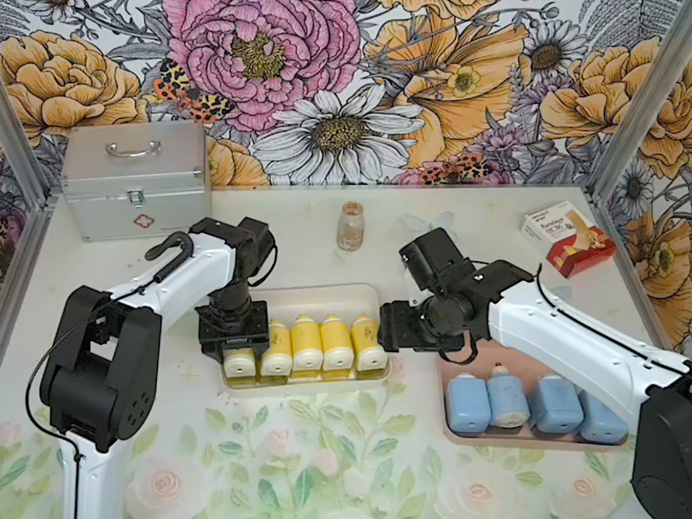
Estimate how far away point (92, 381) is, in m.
0.551
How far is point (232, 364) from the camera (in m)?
0.892
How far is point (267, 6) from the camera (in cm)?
97.5
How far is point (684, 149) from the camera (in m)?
1.017
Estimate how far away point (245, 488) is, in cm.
85.2
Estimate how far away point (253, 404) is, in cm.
93.6
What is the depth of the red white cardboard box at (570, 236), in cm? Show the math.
True size ≈ 14.5 cm
Opposite edges: (546, 205), (593, 267)
Apparent size = √((593 - 546)² + (267 - 205)²) = 78 px
Focal length ≈ 590 px
Depth = focal length × true size / apparent size = 590 × 14.5 / 78 = 109.7 cm
